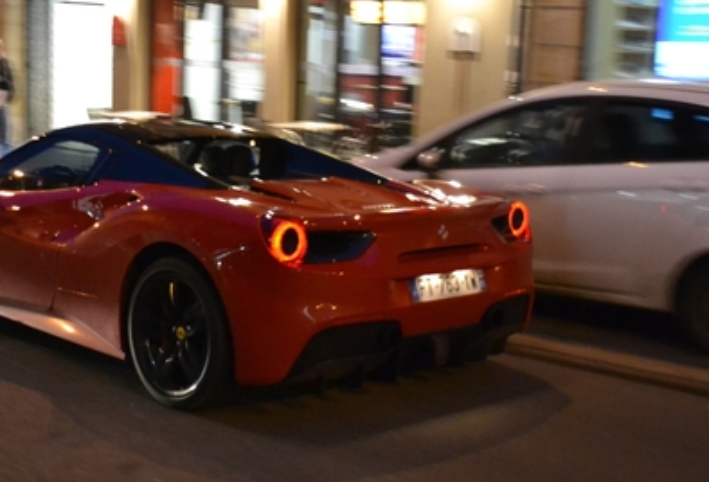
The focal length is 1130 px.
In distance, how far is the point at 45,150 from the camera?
6466 mm

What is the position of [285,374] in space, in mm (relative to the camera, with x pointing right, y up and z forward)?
(-300, -579, 4891)

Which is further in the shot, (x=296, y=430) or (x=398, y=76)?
(x=398, y=76)

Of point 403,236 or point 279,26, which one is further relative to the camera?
point 279,26

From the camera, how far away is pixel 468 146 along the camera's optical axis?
7.74 metres

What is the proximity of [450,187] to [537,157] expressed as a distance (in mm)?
1534

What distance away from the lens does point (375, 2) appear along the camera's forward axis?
45.5ft

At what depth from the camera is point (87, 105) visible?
19.2m

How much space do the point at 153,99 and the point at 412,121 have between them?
5.10 metres

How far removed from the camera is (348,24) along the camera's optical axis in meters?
14.3

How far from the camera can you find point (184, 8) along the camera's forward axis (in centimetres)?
1631

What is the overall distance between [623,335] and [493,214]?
1977mm

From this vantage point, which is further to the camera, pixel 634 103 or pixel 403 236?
pixel 634 103

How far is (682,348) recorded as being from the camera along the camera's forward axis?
6.92 meters

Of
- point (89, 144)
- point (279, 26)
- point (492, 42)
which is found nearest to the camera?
point (89, 144)

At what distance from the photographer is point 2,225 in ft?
20.3

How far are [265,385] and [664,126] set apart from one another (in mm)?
3104

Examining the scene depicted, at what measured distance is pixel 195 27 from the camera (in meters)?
16.2

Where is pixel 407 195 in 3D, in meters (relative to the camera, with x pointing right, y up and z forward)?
(0.27, 0.23, 5.71)

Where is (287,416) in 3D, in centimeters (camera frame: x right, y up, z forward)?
(-32, -82, 530)

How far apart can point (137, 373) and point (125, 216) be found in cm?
78

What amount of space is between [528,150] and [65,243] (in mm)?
3198

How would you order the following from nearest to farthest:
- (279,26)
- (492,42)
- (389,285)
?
(389,285), (492,42), (279,26)
